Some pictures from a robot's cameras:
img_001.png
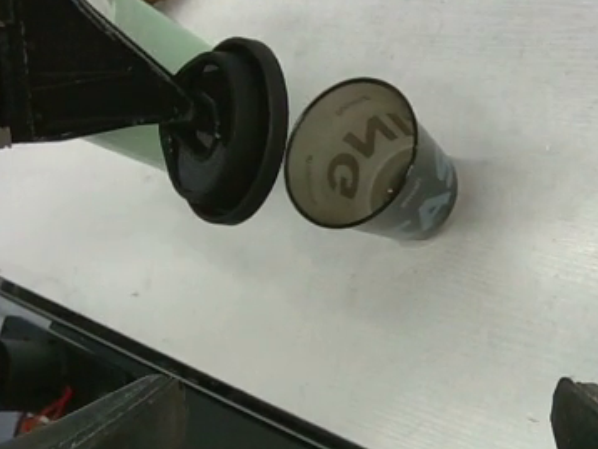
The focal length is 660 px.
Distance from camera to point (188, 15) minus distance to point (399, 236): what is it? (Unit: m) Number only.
0.226
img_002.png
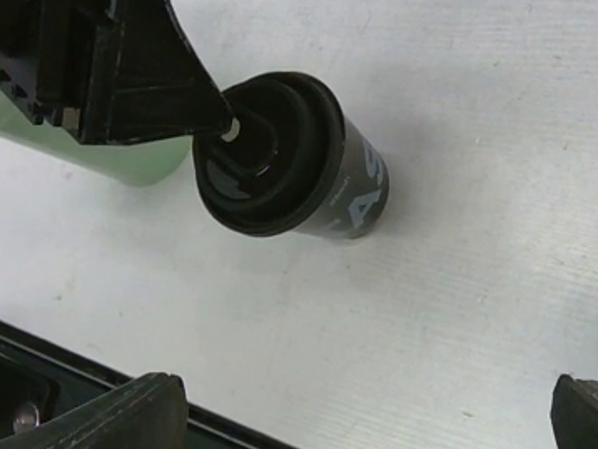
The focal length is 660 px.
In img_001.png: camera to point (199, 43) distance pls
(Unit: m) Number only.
0.494
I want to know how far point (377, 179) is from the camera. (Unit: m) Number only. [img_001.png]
0.438
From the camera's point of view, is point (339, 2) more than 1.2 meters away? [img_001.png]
no
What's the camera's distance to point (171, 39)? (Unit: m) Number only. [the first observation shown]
0.463
